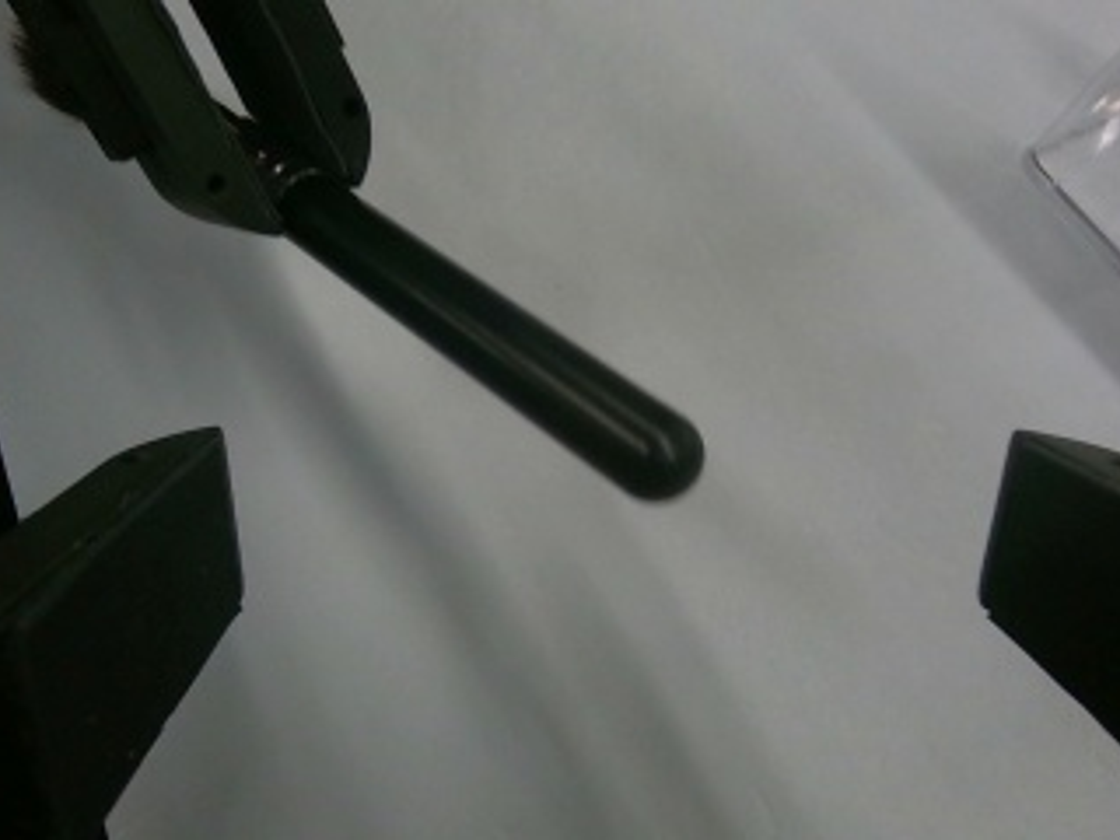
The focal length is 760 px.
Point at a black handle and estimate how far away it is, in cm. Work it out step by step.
Pixel: (582, 404)
Edges: (467, 368), (512, 301)
Span in the image = √((512 - 467)² + (368 - 301)²) = 81 px
Physical span ≈ 1.1 cm
Distance from the camera = focal length × physical span / span in the image = 760 × 1.1 / 81 = 10.3 cm
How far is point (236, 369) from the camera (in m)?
0.176
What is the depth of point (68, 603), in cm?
6.1
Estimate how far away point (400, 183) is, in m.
0.198
